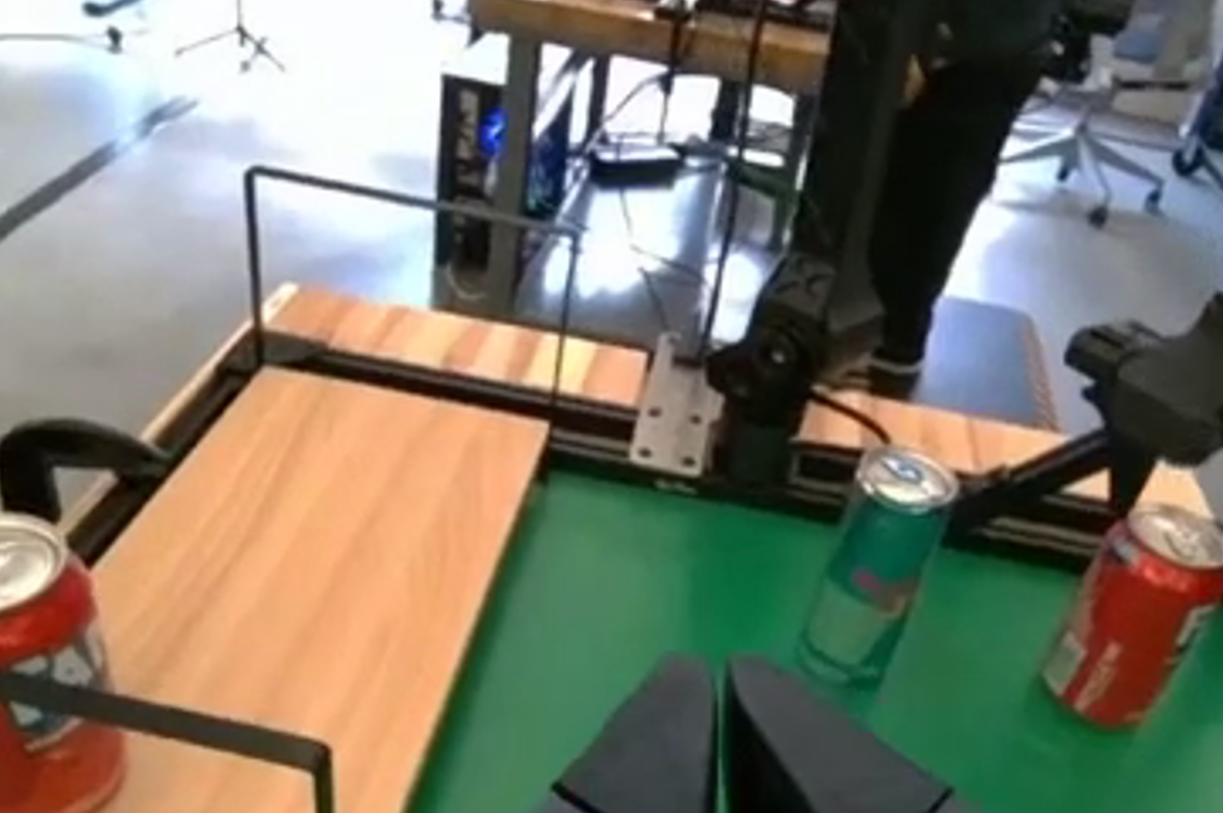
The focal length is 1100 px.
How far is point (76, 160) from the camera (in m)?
3.19
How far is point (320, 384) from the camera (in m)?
0.74
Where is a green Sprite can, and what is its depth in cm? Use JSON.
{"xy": [899, 486], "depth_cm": 57.3}
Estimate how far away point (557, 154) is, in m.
2.85
